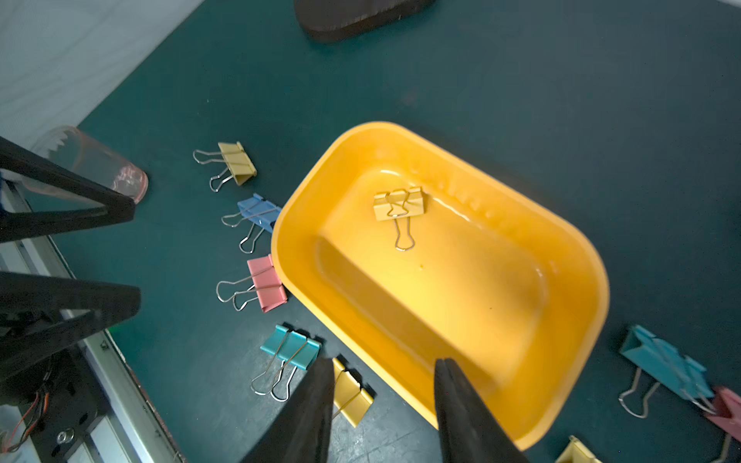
Lateral shift needed to align the end effector with the yellow box @ (x=495, y=296)? No need to be exact. Reply in plain English.
The lateral shift required before the jaws line up with the yellow box @ (x=495, y=296) is 110 millimetres right.
What 3D move, in the hand's own frame, puts the fingertips on the yellow binder clip @ (x=232, y=155)? No need to be exact. Reply in plain English.
Measured from the fingertips in the gripper frame, the yellow binder clip @ (x=232, y=155) lies 185 millimetres left, 16 millimetres up and 266 millimetres forward.
Camera-to-yellow box @ (x=495, y=296) range? No need to be exact. Reply in plain English.
The camera is separated from the yellow box @ (x=495, y=296) by 246 millimetres.
